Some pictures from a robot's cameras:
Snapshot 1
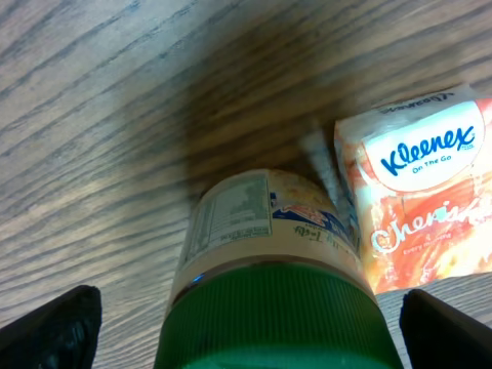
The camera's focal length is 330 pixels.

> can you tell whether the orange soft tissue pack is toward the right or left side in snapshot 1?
right
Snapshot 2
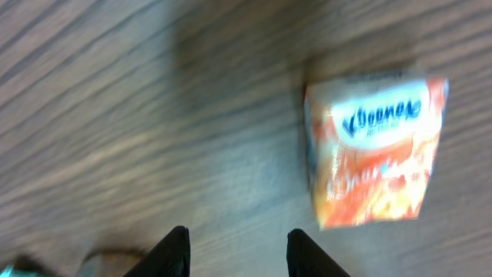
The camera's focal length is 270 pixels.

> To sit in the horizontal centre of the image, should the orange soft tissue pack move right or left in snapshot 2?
left
